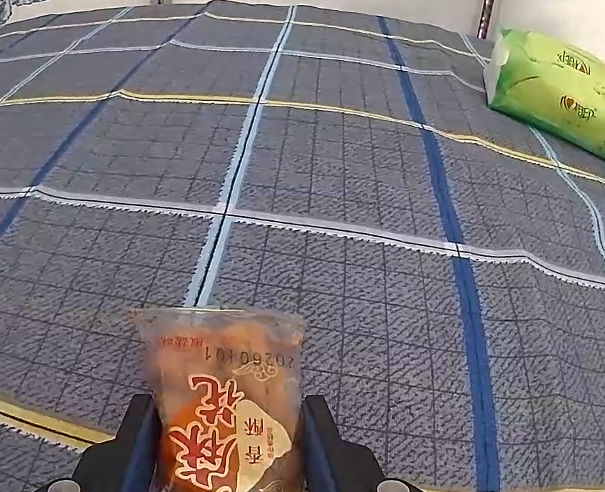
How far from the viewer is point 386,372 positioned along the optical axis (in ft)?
0.460

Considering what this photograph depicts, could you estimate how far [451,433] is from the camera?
0.413ft

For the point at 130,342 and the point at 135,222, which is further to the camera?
the point at 135,222

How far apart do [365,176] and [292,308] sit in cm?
9.2

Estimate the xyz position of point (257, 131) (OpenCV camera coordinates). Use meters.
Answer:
(-0.024, -0.065, 0.242)

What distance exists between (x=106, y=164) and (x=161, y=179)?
0.036 metres

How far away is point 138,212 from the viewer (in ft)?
0.609

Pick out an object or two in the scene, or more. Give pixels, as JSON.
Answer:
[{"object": "clear pastry packet", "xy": [226, 453]}]

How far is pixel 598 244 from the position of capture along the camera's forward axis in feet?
0.683

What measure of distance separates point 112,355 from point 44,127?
18.7 centimetres

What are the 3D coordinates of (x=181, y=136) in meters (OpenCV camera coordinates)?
(-0.065, -0.062, 0.234)

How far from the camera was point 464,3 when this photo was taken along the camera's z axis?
1.801 ft

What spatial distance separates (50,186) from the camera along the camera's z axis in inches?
7.67

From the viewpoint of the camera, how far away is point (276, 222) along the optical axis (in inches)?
7.40

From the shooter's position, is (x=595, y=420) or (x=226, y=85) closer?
(x=595, y=420)

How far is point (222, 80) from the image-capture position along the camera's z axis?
29.5cm

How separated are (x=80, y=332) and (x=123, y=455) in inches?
2.82

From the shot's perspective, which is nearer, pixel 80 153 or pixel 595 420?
pixel 595 420
